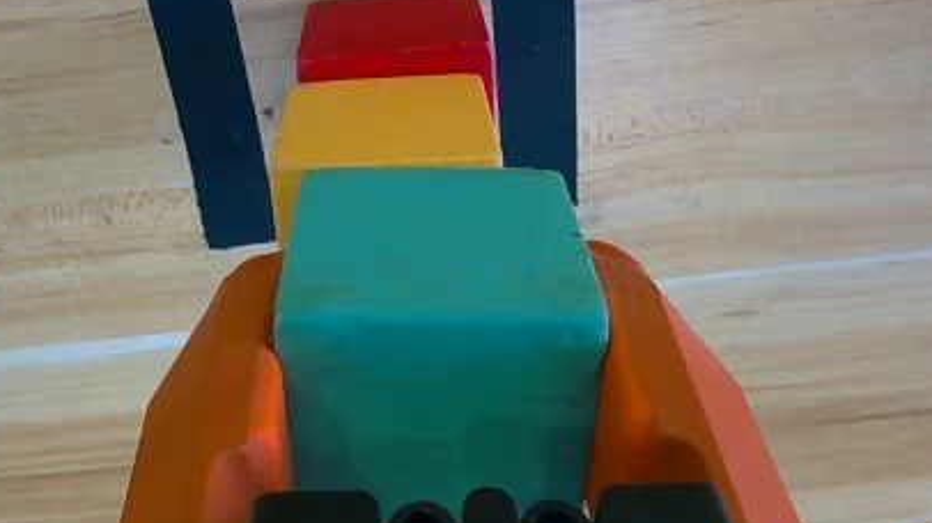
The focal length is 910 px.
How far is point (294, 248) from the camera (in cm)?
12.0
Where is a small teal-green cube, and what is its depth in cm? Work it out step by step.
Location: (444, 315)
Edges: (276, 342), (607, 342)
Apparent size = 607 - 276 = 331 px
Real size ≈ 4.1 cm
Distance from the camera = focal length · real size / apparent size = 910 · 4.1 / 331 = 11.3 cm
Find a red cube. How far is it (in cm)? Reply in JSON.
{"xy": [432, 30], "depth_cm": 18.9}
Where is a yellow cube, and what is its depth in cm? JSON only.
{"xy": [402, 120], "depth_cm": 16.5}
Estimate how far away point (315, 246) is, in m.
0.121
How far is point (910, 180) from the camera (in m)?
0.240
